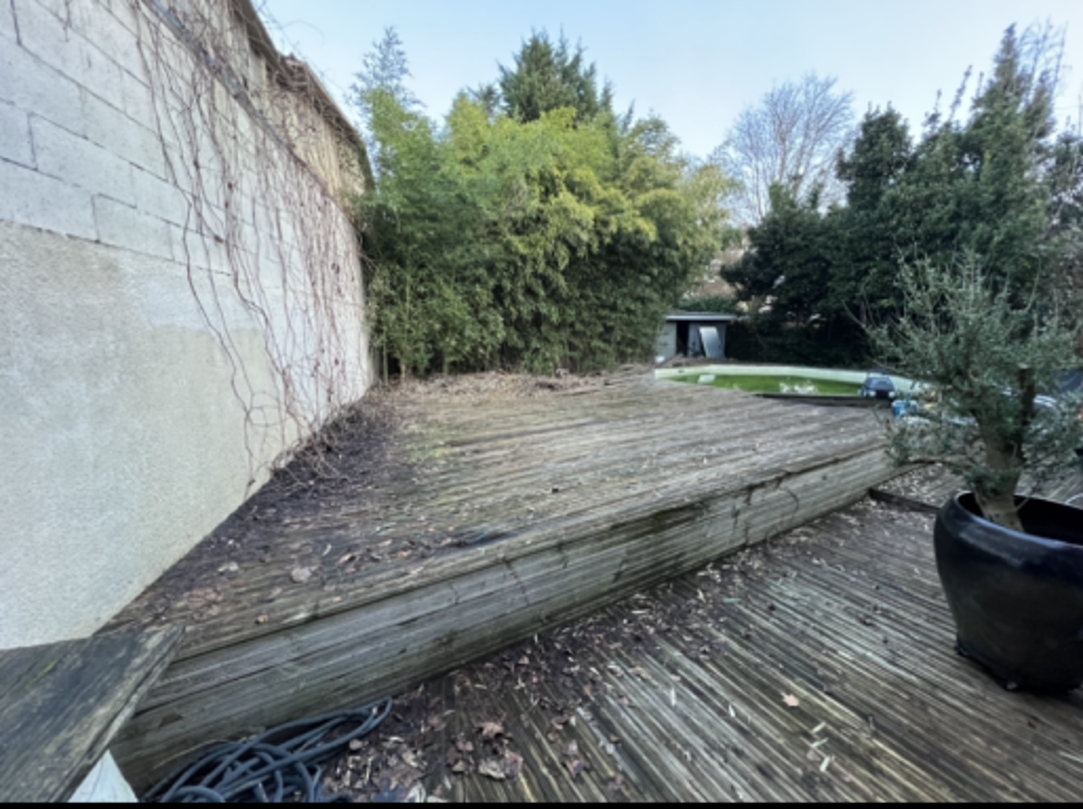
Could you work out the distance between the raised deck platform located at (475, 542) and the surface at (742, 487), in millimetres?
1482 millimetres.
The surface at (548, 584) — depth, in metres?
2.22 metres.
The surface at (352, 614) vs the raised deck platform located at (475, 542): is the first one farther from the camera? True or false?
False.
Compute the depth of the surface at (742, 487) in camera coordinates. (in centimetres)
274 centimetres.
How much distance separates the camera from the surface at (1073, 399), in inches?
79 inches.
